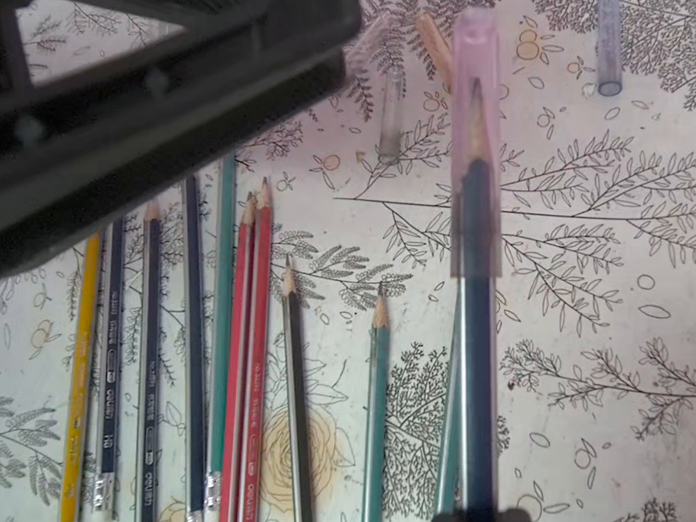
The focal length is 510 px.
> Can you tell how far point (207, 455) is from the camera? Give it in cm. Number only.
24.2
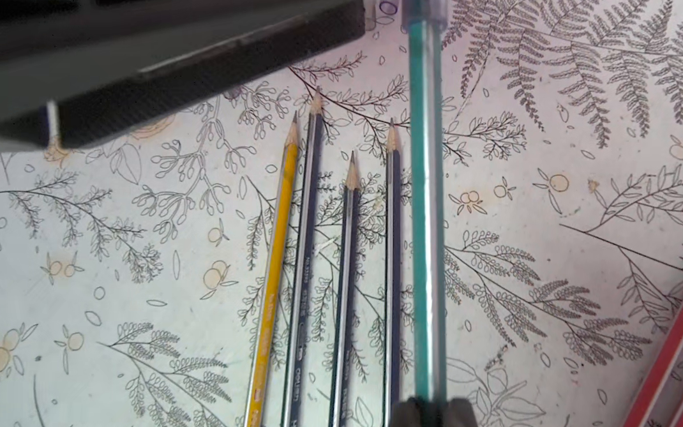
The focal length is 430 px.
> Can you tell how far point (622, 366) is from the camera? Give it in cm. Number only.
15.8
